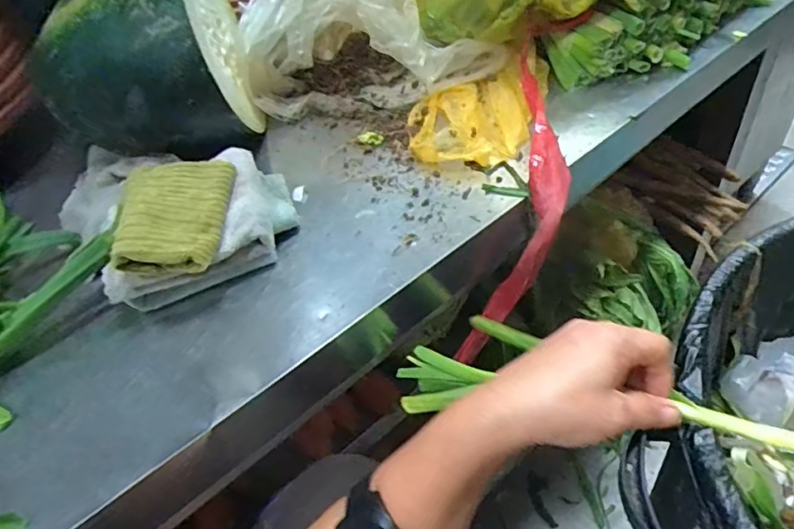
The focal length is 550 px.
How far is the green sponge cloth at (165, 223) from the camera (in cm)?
45.9
